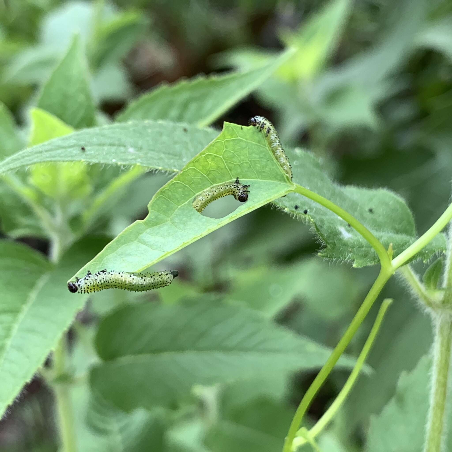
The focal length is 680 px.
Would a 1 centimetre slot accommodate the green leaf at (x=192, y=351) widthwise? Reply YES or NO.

NO

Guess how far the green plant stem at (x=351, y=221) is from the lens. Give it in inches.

Roughly 4.1 inches from the viewpoint.

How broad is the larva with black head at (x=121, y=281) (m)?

About 0.003 metres.

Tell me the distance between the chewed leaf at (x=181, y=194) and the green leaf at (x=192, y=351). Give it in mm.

About 75 millimetres apart.

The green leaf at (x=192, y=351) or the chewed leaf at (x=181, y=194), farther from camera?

The green leaf lies farther out.

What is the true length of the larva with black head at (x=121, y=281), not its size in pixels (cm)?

1.9 centimetres.

